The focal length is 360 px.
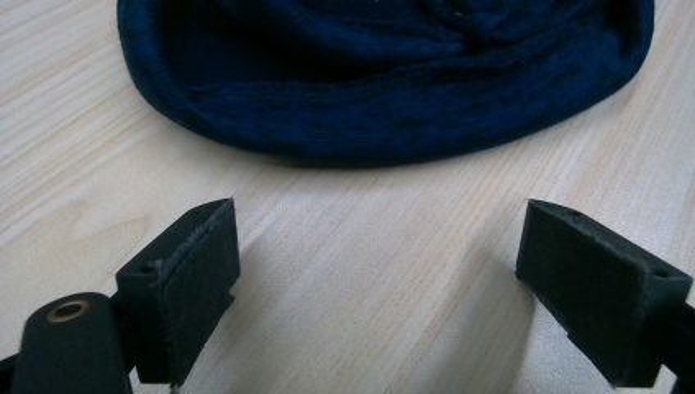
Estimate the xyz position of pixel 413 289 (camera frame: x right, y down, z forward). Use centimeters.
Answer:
(1.9, 2.7, 10.4)

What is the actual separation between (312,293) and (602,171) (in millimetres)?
108

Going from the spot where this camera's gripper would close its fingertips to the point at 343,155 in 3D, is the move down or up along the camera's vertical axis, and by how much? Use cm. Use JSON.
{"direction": "up", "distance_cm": 2.1}

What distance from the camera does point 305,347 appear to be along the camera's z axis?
0.316 ft

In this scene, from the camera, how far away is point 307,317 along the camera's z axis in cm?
10.0

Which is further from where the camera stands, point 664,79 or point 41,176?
point 664,79

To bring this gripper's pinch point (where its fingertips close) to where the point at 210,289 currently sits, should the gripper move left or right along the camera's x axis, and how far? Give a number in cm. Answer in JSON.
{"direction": "left", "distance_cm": 3.8}

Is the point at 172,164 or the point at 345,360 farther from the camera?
the point at 172,164

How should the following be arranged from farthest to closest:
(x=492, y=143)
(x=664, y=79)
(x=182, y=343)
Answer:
(x=664, y=79) → (x=492, y=143) → (x=182, y=343)

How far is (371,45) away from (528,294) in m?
0.096

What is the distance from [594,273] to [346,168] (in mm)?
71

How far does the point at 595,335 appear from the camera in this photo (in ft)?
0.227

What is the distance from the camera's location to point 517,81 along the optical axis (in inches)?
5.02

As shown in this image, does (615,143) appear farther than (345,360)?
Yes

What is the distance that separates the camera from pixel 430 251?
109mm

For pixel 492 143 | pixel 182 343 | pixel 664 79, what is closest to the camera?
pixel 182 343

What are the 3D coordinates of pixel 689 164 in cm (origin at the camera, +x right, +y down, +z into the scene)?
(12.1, -1.1, 12.5)

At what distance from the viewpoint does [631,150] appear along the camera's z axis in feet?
0.419

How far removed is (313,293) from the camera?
0.339 feet

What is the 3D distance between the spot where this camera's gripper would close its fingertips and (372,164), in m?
0.018

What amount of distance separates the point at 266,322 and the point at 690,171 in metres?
0.151

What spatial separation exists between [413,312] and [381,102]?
67 mm

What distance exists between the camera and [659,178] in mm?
122

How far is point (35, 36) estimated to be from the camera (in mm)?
151

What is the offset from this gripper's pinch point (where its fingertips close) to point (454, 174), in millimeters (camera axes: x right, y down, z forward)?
(27, -15, 9)

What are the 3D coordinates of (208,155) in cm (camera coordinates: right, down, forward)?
(-4.7, -1.4, 12.1)
